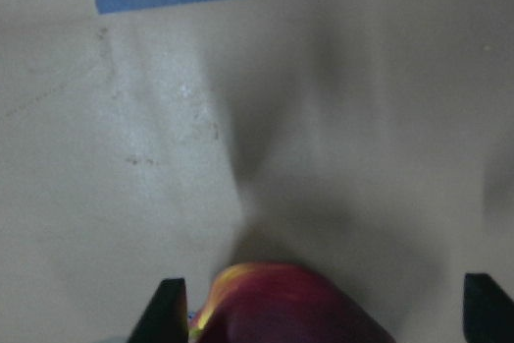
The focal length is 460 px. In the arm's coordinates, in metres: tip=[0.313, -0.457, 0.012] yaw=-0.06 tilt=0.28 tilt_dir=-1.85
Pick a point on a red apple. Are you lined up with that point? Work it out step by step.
Red apple: pixel (265, 309)
Going straight down, the gripper lands at: (321, 249)
Offset right in the image ≈ -0.020 m
Offset up in the image ≈ -0.007 m
Image right, in the arm's axes = (cos(yaw), sin(yaw)) = (cos(-0.06), sin(-0.06)) = (0.998, -0.060)
Image up, in the arm's axes = (-sin(yaw), cos(yaw)) = (0.060, 0.998)
Move = offset right × image right + offset up × image up = -0.020 × (0.998, -0.060) + (-0.007) × (0.060, 0.998) = (-0.020, -0.006) m
Goal = tip + move = (0.313, -0.457) + (-0.020, -0.006) = (0.293, -0.463) m
Distance to move = √((-0.020)² + (-0.006)²) = 0.021 m
Lined up (within 0.02 m)? 0.021 ≥ 0.02, so no
